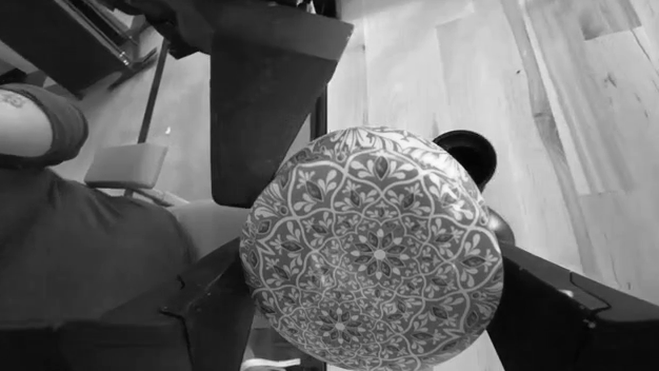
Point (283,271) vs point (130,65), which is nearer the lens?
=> Point (283,271).
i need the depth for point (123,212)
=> 55.6 cm.
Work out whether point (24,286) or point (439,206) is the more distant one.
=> Point (24,286).
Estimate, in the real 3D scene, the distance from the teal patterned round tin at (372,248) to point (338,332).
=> 2.7 cm.
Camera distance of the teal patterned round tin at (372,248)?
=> 7.9 cm.
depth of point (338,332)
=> 9.0 cm.
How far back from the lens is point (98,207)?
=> 52.3 cm.
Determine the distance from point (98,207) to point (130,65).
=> 229.0 cm.
